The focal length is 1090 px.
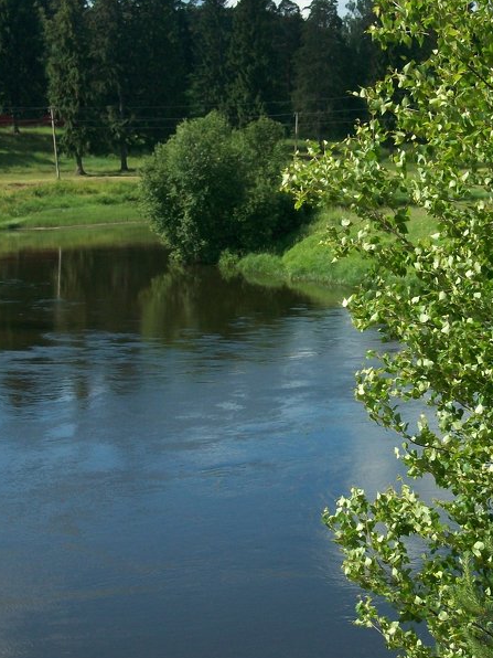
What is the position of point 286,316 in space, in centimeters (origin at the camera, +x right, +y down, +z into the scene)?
(135, -43, 3688)

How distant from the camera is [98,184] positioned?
76.9m

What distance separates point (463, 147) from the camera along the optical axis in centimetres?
786

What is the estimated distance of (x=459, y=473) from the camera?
843 cm

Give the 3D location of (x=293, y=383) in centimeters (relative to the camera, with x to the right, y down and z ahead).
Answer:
(119, 137, 2734)

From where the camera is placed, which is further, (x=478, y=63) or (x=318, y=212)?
(x=318, y=212)

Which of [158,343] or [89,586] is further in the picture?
[158,343]

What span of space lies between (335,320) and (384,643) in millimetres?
21930

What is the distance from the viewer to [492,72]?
25.6 feet

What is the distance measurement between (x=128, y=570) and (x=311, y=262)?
3075 centimetres

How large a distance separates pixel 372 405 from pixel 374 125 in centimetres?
229

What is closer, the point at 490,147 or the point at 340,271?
the point at 490,147

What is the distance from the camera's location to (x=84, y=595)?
15922 mm

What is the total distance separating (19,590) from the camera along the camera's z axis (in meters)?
16.1

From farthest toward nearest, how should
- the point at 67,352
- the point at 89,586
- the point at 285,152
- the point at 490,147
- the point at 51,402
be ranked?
1. the point at 285,152
2. the point at 67,352
3. the point at 51,402
4. the point at 89,586
5. the point at 490,147

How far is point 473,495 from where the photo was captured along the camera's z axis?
835 centimetres

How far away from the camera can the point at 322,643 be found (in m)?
14.3

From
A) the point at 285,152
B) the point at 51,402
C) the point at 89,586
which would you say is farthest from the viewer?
the point at 285,152

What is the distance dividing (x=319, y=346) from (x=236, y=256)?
1973 cm

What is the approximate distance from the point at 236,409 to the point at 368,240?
16971mm

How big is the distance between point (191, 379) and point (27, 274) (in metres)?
22.7

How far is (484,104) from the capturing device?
7.66 metres

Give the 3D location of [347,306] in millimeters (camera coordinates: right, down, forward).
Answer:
(828, -185, 8867)
